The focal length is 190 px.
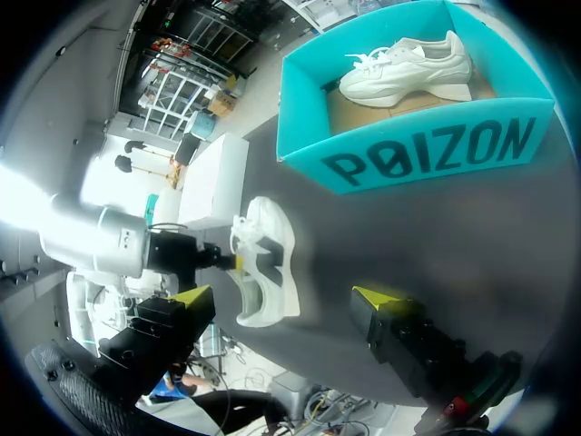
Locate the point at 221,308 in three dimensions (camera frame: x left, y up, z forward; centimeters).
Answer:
(21.2, -30.2, 57.5)

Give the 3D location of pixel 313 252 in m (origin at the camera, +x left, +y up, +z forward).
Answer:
(-0.057, -0.066, 0.369)

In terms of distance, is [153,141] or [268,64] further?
[153,141]

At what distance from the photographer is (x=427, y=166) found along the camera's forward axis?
20.2 centimetres

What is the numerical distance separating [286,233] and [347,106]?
315mm

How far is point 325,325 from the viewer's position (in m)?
0.316

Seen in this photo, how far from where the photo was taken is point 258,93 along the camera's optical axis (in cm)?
231.9

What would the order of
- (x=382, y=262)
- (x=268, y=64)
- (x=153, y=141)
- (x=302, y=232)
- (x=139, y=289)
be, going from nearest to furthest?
(x=382, y=262)
(x=302, y=232)
(x=268, y=64)
(x=139, y=289)
(x=153, y=141)

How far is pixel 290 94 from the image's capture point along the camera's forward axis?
0.960 feet

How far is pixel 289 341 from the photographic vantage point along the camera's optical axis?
36.5 centimetres

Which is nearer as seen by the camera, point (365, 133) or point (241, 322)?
point (365, 133)

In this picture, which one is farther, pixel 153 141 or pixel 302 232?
pixel 153 141

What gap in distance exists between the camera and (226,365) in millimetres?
1754

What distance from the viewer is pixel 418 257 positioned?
0.232 m

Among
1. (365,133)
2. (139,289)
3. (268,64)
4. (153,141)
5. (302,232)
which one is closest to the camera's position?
(365,133)

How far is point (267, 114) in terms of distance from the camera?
6.555ft

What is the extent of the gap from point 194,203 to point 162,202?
0.639 metres

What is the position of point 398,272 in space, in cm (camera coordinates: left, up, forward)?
(-17.6, -8.1, 25.0)

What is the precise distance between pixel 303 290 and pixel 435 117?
0.361m

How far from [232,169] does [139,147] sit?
457.3 centimetres

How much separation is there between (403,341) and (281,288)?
13.00 inches

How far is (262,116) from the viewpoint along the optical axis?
2.055 metres

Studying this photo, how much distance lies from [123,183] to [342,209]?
473.8cm
